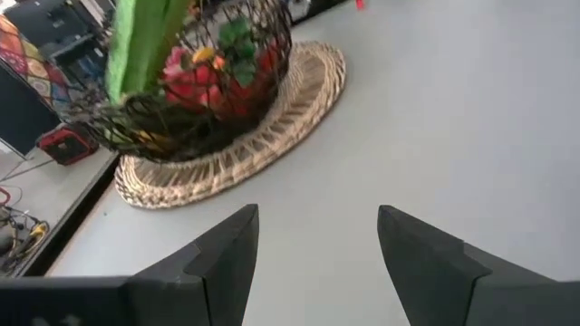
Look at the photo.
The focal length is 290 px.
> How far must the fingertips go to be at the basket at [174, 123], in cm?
24.1cm.
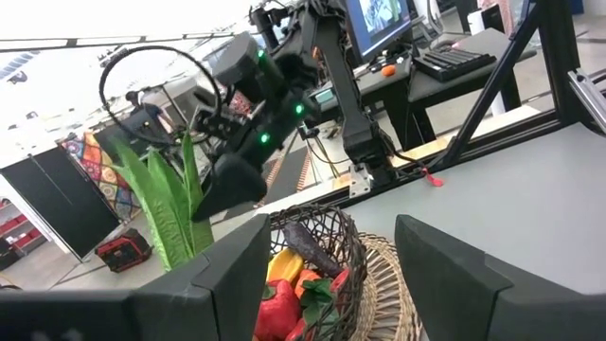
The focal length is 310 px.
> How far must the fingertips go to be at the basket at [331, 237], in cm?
42.3cm.
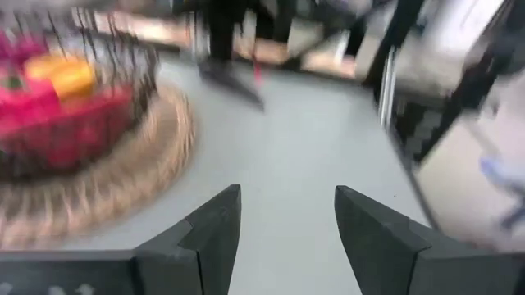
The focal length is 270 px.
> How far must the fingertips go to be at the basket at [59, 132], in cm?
29.2cm.
